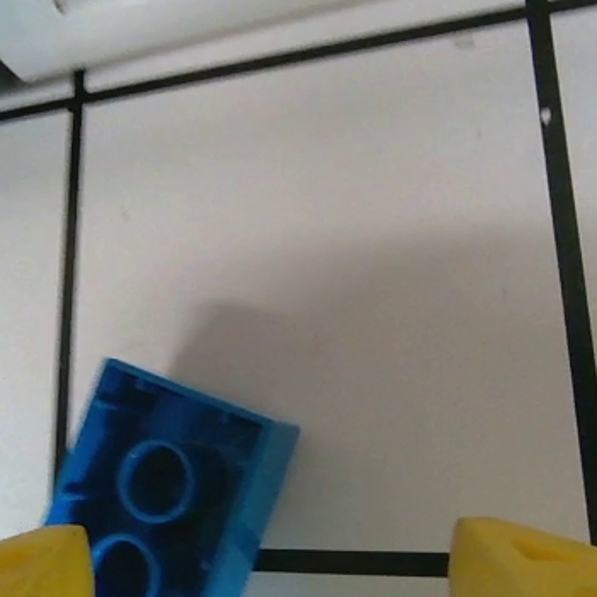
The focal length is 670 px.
If this photo were flipped upside down, would the blue lego @ 160,517 appear below the tiles @ 390,324? -> no
Would nudging the camera leftward bring the blue lego @ 160,517 closer to the middle of the view? -> yes
To find the blue lego @ 160,517 in the image after spotting the tiles @ 390,324, should I look right or left? -> left
If y coordinates were measured upward from the bottom edge of the photo, which of the tiles @ 390,324 or the blue lego @ 160,517 would have the smaller y? -> the blue lego
